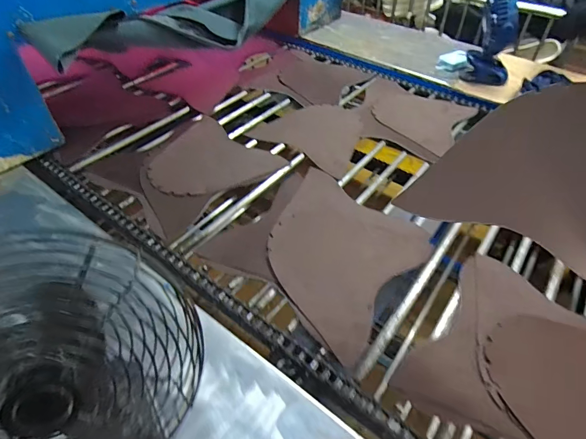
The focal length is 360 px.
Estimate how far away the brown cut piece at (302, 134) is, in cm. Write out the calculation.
Endpoints: (250, 130), (345, 174)
True span ≈ 24.6 cm
Apparent span = √((345 - 250)² + (174 - 130)²) = 105 px
Depth = focal length × true span / apparent span = 360 × 24.6 / 105 = 84.3 cm
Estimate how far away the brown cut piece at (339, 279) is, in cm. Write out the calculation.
Endpoints: (425, 230), (339, 361)
True span ≈ 26.7 cm
Apparent span = √((425 - 339)² + (361 - 230)²) = 157 px
Depth = focal length × true span / apparent span = 360 × 26.7 / 157 = 61.2 cm
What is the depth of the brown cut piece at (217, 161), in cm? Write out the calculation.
Endpoints: (157, 189), (279, 156)
True span ≈ 27.0 cm
Apparent span = √((279 - 157)² + (189 - 156)²) = 126 px
Depth = focal length × true span / apparent span = 360 × 27.0 / 126 = 77.1 cm
